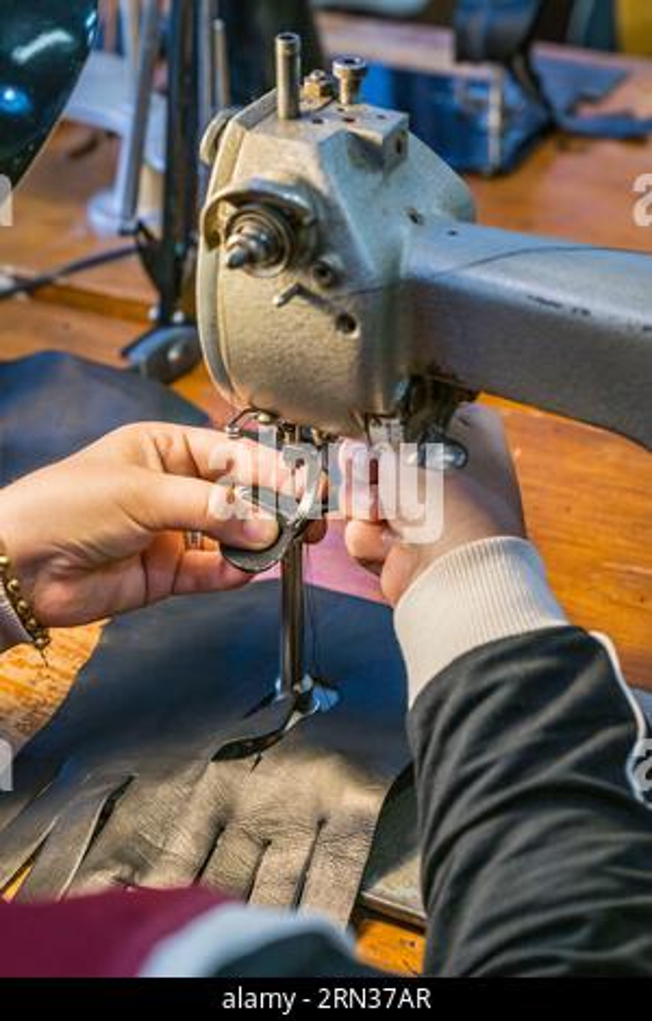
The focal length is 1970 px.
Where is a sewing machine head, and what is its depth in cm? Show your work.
Position in the image: (314, 248)
Endpoints: (296, 40), (305, 422)
Span in the image = sqrt((305 - 296)**2 + (422 - 40)**2) = 382 px
Real span ~ 18.5 cm
Distance from the camera = focal length * real span / span in the image = 1970 * 18.5 / 382 = 95.4 cm
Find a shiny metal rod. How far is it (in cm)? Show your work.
Position in the image: (287, 74)
Endpoints: (287, 33), (287, 118)
Span in the image = 118 - 33 = 85 px
Real span ~ 4.1 cm
Distance from the camera = focal length * real span / span in the image = 1970 * 4.1 / 85 = 95.0 cm
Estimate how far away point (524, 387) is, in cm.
96.9
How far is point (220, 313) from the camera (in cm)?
98.3
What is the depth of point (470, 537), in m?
1.00
